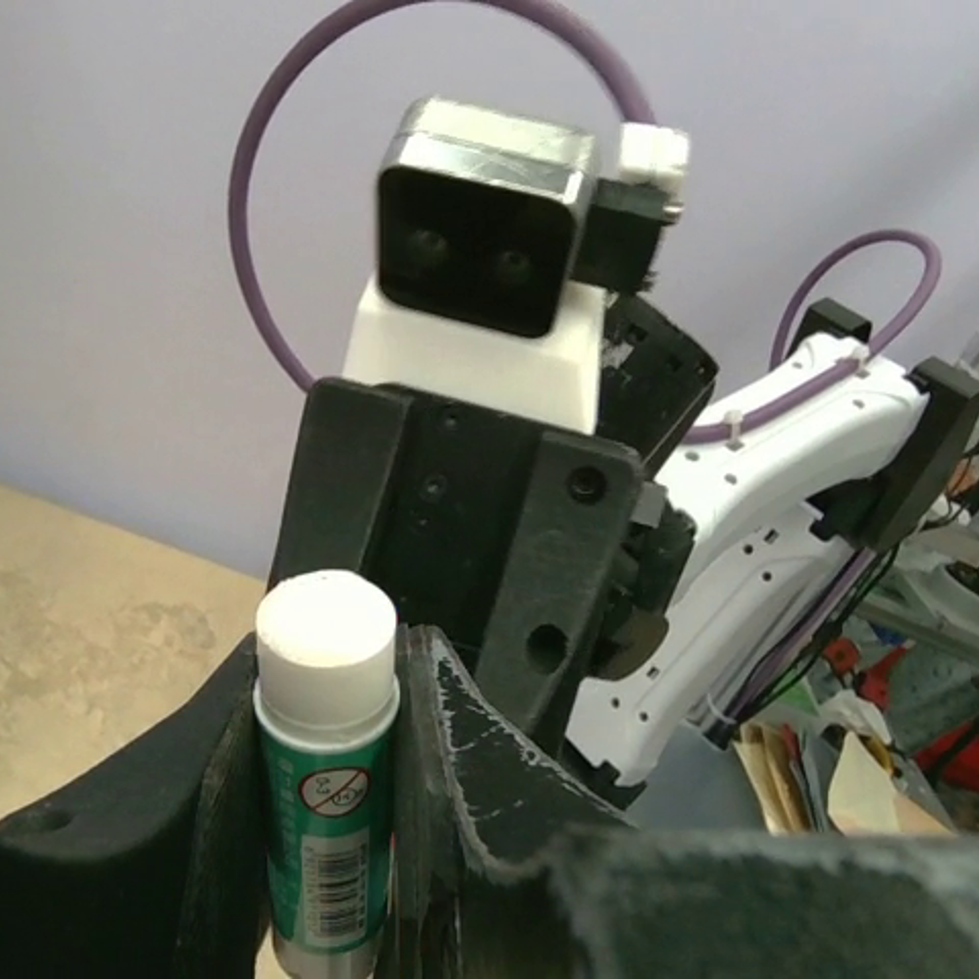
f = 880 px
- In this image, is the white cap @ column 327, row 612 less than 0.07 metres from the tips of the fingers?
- Yes.
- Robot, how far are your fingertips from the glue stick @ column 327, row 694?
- Estimated at 44 millimetres.
